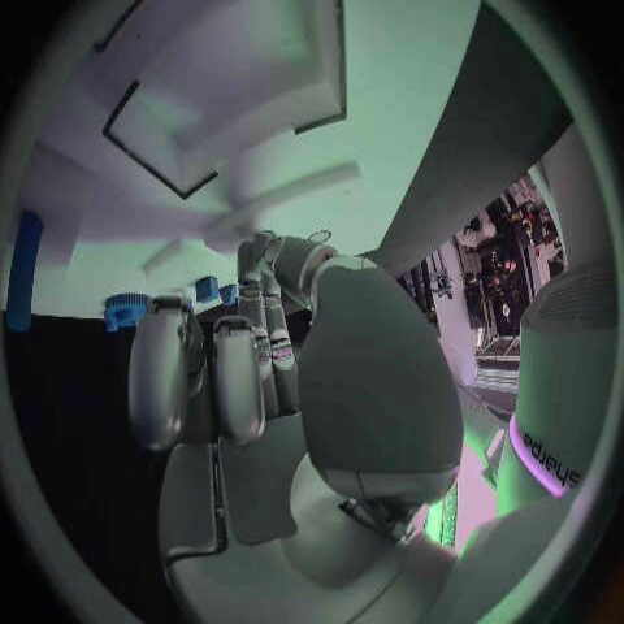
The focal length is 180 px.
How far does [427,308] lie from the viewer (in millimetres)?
583

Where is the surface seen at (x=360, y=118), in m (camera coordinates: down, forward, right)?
(-0.074, 0.062, 0.025)

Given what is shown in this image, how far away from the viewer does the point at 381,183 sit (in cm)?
11.2

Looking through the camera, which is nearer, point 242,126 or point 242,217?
point 242,126

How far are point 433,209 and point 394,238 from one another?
68 millimetres

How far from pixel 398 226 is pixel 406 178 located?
9.2 centimetres

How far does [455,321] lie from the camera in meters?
2.187

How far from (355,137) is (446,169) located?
0.333 ft

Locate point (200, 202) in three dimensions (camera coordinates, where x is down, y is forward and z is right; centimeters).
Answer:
(-5.0, 8.2, -6.2)

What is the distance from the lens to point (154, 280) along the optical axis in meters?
0.127

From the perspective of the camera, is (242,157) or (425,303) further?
(425,303)

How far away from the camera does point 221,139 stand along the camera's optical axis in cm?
4.3

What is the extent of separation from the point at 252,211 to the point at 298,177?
0.033 meters

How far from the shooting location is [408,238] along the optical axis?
245 millimetres

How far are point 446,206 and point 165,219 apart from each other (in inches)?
10.95

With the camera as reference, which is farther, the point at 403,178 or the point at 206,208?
the point at 403,178

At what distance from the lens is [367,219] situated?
0.517ft

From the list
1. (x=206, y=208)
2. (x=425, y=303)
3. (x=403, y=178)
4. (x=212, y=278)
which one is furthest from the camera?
(x=425, y=303)

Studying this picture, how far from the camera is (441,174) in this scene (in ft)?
0.358

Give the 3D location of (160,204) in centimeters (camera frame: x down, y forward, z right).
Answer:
(-4.7, 6.9, -8.1)

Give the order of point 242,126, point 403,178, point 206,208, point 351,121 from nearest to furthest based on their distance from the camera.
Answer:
1. point 242,126
2. point 351,121
3. point 206,208
4. point 403,178

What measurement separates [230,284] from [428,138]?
21.4 cm

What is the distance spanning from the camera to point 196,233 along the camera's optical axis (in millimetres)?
102
